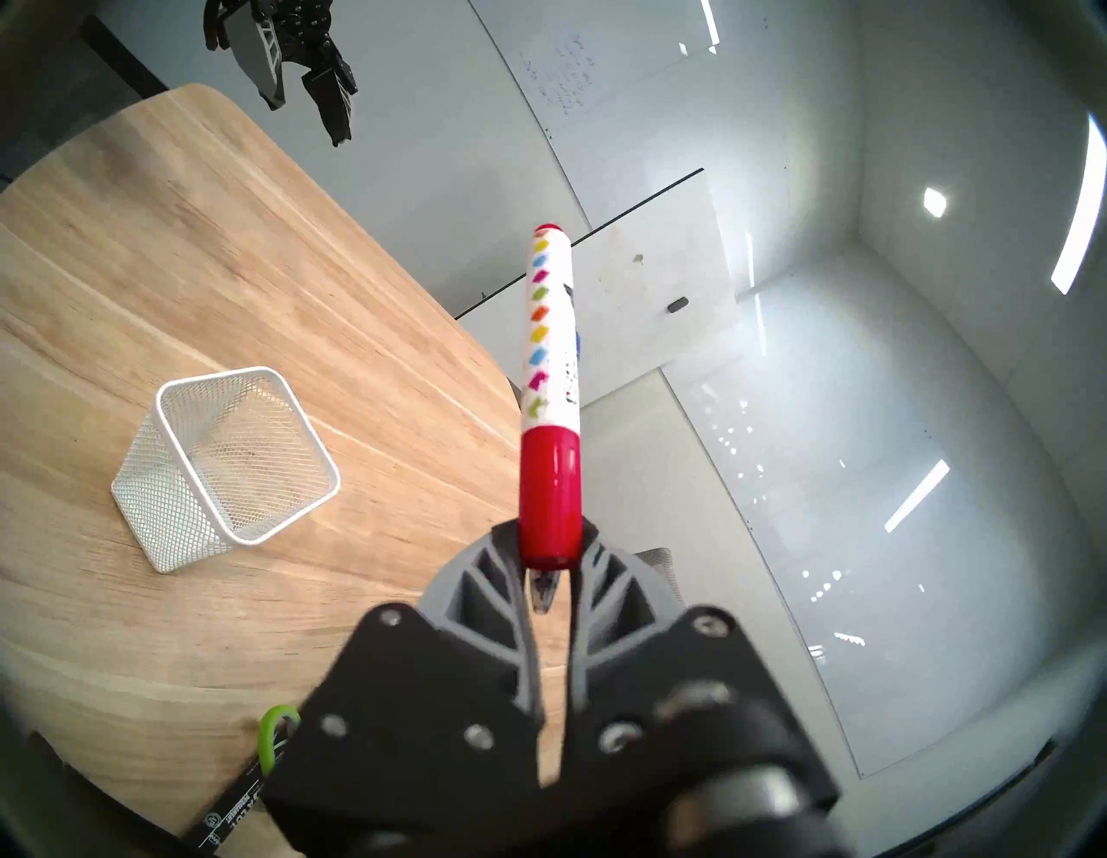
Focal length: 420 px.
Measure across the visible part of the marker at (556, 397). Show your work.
True span ≈ 1.6 cm
Edges: (522, 398), (578, 397)
Span in the image = √((578 − 522)² + (398 − 397)²) = 56 px
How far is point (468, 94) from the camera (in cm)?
164.2
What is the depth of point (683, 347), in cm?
287.9
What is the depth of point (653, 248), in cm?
220.1
